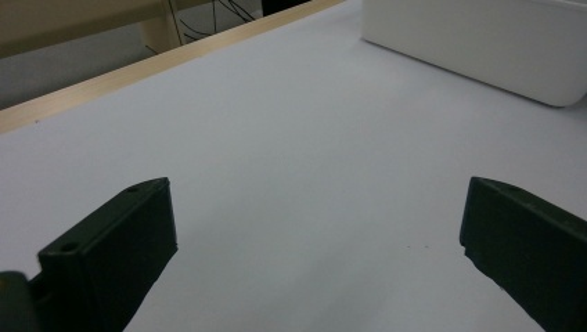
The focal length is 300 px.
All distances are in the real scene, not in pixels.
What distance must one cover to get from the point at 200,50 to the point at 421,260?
429mm

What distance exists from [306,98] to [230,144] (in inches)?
4.17

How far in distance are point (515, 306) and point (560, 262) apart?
148 millimetres

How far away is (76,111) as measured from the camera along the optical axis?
31.9cm

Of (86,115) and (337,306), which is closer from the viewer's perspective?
(337,306)

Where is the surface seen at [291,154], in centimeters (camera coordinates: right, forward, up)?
(-0.2, 27.2, 1.1)

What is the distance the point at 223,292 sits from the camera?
0.606 ft

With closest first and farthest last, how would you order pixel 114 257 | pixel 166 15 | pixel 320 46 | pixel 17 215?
pixel 114 257 → pixel 17 215 → pixel 320 46 → pixel 166 15

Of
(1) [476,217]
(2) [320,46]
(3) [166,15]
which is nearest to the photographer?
(1) [476,217]

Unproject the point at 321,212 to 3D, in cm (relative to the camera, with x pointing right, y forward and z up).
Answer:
(2.1, 22.7, -3.5)

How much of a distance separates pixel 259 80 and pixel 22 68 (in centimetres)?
214.5

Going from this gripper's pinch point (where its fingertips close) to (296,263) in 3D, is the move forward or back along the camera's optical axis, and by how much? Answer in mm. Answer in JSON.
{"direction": "forward", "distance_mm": 85}

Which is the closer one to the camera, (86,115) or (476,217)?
(476,217)

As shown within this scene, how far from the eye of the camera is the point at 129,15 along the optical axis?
4.686 feet

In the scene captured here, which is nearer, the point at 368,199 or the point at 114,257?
the point at 114,257

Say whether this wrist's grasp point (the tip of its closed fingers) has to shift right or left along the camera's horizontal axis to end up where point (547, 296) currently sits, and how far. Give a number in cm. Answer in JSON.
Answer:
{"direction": "right", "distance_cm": 4.8}

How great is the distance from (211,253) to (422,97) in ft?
0.894

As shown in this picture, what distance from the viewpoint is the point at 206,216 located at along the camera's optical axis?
0.225 m

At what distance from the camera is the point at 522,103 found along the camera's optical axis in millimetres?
317

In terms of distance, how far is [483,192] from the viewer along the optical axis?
8.5cm

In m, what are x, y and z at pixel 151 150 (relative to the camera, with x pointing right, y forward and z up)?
(-0.131, 0.277, 0.015)

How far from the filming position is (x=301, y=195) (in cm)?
23.9

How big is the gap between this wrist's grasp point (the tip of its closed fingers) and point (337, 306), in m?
0.102

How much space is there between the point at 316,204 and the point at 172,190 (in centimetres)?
11.6

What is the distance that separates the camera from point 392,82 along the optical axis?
35.6 centimetres

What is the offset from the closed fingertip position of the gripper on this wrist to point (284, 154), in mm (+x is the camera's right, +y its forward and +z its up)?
(-18, 159, 18)

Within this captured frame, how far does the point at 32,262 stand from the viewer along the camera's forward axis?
0.648 ft
